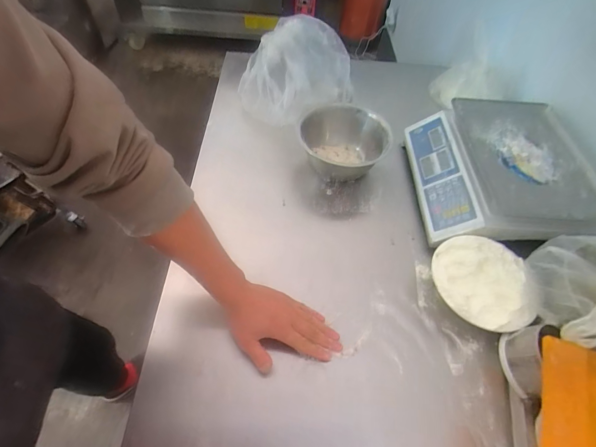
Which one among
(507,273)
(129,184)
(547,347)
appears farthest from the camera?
(507,273)

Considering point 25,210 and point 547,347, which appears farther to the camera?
point 25,210

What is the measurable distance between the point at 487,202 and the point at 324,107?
1.298 feet

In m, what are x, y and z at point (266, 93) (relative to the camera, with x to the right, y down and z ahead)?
(-0.084, -0.351, 0.919)

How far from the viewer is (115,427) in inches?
45.71

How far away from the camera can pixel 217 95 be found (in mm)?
995

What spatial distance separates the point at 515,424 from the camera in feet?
1.597

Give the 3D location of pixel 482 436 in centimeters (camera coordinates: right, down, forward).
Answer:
(26.1, 30.1, 48.0)

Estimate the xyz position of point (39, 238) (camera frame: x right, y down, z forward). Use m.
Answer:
(-1.204, 0.069, 1.582)

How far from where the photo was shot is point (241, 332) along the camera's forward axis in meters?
0.510

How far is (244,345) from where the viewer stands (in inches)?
19.96

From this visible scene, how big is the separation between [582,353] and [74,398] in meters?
1.430

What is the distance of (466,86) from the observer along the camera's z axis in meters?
1.006

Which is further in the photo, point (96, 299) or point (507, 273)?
point (96, 299)

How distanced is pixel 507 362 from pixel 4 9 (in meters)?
0.681

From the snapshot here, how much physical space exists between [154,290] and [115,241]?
301 millimetres

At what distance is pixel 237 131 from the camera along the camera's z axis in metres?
0.900

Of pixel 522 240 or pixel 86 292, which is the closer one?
pixel 522 240

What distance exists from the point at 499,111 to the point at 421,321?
0.481m

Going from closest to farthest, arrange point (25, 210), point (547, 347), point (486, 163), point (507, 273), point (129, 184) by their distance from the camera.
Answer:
point (129, 184) < point (547, 347) < point (507, 273) < point (486, 163) < point (25, 210)

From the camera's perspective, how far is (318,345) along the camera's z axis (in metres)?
0.529

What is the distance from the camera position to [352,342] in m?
0.545

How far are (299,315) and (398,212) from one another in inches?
12.39
